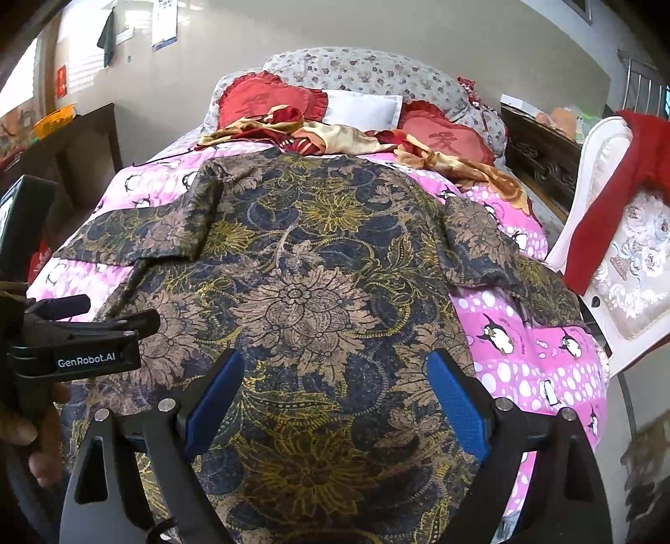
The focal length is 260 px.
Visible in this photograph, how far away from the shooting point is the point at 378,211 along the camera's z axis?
0.360 m

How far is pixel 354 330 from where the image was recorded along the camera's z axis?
0.252 meters

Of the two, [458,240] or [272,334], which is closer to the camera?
[272,334]

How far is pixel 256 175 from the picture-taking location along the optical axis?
390 mm

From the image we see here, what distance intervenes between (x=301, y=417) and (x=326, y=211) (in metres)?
0.272

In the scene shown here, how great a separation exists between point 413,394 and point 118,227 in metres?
0.483

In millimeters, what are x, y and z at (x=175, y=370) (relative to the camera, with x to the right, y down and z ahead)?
(-153, 86, 201)

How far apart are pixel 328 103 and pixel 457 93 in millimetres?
582

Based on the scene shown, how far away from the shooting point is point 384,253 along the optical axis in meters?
0.326

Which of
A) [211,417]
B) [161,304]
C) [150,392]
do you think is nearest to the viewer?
[211,417]

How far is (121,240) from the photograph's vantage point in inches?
11.74

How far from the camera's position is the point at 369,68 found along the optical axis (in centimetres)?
76.4

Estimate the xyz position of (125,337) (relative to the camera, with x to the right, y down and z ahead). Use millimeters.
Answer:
(-109, 29, 98)

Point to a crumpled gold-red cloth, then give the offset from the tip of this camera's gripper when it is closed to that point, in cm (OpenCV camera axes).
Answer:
(335, 142), offset (-0.2, -31.5, 34.0)

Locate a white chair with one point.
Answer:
(620, 260)

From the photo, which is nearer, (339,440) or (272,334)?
(339,440)

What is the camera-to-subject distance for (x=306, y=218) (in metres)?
0.346

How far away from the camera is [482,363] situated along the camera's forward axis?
0.244m

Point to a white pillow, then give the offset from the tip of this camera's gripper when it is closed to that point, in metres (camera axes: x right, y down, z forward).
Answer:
(364, 109), offset (0.103, -0.654, 0.647)
